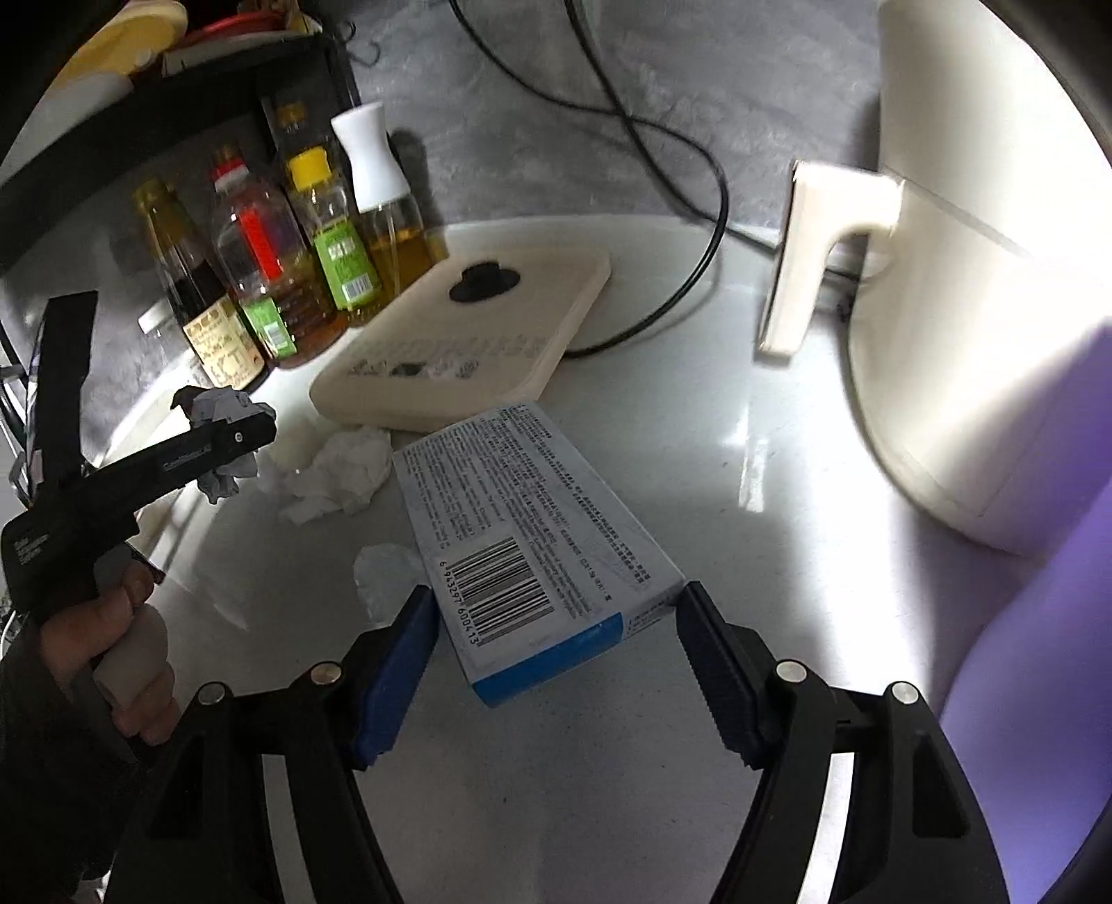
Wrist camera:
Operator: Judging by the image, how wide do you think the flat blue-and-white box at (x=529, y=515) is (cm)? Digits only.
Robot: 6.1
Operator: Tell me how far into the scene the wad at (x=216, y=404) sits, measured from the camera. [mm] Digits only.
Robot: 180
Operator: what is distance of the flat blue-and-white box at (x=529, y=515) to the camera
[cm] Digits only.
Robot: 12.9
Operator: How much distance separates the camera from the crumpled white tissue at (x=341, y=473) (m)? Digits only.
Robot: 0.214
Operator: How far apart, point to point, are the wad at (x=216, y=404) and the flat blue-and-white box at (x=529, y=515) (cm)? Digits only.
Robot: 19.3
